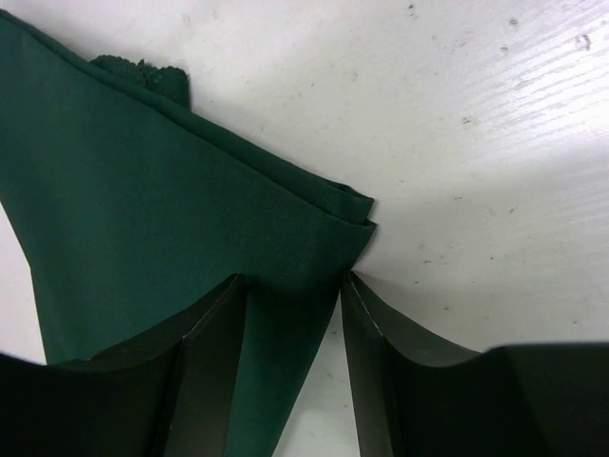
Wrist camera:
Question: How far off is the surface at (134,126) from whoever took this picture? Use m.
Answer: 0.195

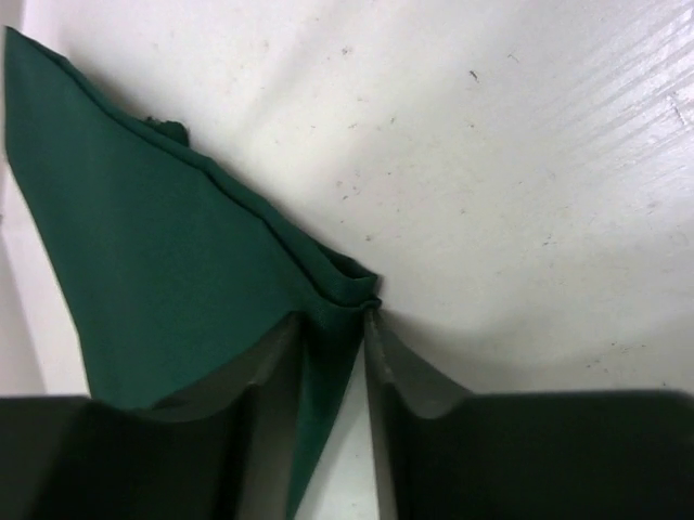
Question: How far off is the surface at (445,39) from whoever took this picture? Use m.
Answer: 0.115

